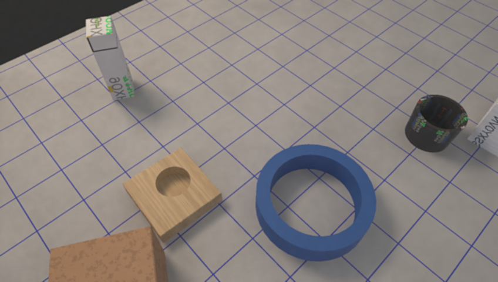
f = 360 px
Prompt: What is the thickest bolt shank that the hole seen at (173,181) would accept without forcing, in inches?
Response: 1.2 in

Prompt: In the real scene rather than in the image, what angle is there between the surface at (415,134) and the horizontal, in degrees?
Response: 87 degrees

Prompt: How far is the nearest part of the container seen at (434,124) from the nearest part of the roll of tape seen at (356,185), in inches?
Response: 3.0 in

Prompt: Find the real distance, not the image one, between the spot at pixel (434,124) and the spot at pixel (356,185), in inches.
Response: 5.1 in

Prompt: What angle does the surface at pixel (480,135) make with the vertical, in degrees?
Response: 0 degrees

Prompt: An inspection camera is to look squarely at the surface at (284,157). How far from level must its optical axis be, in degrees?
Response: 89 degrees

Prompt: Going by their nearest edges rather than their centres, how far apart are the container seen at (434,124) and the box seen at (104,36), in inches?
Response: 11.3 in

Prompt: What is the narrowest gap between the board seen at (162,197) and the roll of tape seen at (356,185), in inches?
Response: 1.2 in

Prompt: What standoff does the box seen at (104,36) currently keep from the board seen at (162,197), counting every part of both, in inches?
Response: 3.9 in

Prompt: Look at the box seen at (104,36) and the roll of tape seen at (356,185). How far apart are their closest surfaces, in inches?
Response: 6.8 in

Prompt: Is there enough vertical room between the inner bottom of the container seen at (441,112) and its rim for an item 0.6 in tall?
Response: Yes

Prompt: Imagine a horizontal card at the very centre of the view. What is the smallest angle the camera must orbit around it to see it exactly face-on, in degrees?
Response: 36 degrees

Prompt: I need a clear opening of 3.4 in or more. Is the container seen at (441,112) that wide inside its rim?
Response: No

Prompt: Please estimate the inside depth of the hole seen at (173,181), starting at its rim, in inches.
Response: 0.5 in

